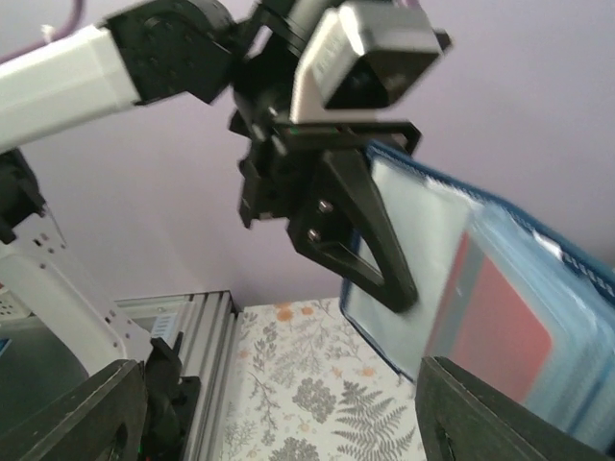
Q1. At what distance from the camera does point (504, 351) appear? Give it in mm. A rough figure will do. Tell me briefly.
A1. Along the camera's viewing axis, point (504, 351) is 140 millimetres out.

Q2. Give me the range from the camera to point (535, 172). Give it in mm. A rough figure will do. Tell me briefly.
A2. The range from the camera to point (535, 172) is 675 millimetres.

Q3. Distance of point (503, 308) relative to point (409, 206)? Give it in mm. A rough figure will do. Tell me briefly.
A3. In the real scene, point (409, 206) and point (503, 308) are separated by 59 millimetres, point to point.

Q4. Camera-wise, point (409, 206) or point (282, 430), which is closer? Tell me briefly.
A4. Of point (282, 430) and point (409, 206), the one nearer the lens is point (409, 206).

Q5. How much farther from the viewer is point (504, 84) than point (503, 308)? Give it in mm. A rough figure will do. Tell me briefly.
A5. The distance from the camera to point (504, 84) exceeds that to point (503, 308) by 469 millimetres.

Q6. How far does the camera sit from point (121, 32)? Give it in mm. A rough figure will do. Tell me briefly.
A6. Measured from the camera, point (121, 32) is 249 millimetres away.

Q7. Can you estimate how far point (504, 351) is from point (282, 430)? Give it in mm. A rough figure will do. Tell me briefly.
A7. Taking depth into account, point (282, 430) and point (504, 351) are 454 millimetres apart.

